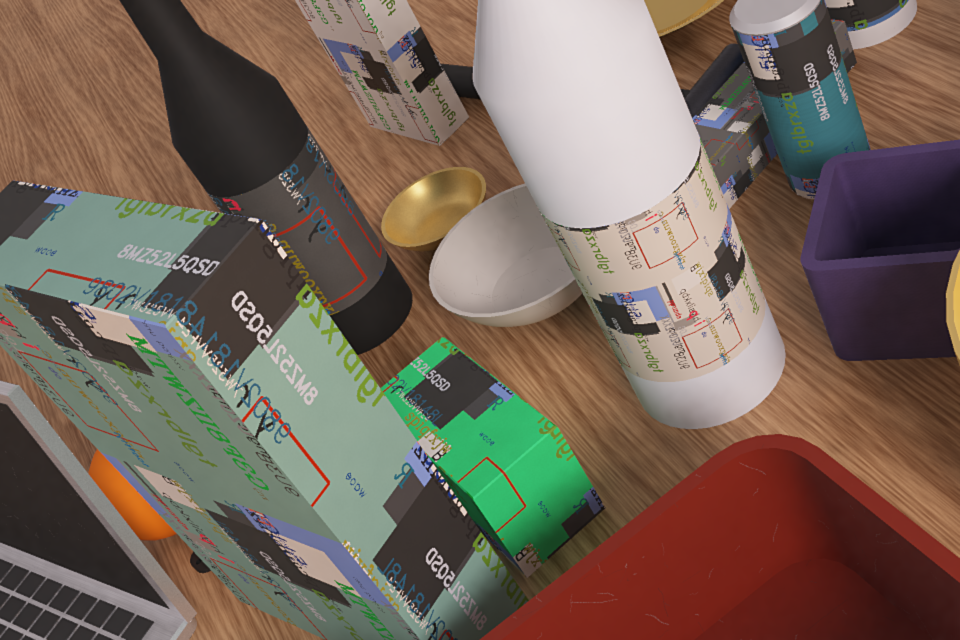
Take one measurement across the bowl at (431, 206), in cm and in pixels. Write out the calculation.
Actual size ≈ 7.8 cm
Edge pixels: (395, 244), (469, 168)
Size in pixels = √((469 − 395)² + (244 − 168)²) = 106 px
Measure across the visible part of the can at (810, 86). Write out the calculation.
Actual size ≈ 5.2 cm
Edge pixels: (760, 105), (846, 74)
Size in pixels = √((846 − 760)² + (105 − 74)²) = 91 px
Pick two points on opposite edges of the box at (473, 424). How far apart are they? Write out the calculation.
Actual size ≈ 13.5 cm
Edge pixels: (418, 358), (569, 539)
Size in pixels = √((569 − 418)² + (539 − 358)²) = 236 px
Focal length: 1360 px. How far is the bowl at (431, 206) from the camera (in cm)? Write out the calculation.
Distance = focal length × actual size / size in pixels = 1360 × 7.8 / 106 = 100.1 cm
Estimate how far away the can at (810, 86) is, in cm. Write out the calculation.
Distance = focal length × actual size / size in pixels = 1360 × 5.2 / 91 = 77.7 cm
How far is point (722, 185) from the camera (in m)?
0.858
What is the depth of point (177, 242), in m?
0.549
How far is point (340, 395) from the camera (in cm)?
58.1
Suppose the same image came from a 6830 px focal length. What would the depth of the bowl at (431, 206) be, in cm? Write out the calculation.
Distance = focal length × actual size / size in pixels = 6830 × 7.8 / 106 = 502.6 cm
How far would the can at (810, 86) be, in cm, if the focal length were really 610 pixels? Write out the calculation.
Distance = focal length × actual size / size in pixels = 610 × 5.2 / 91 = 34.9 cm
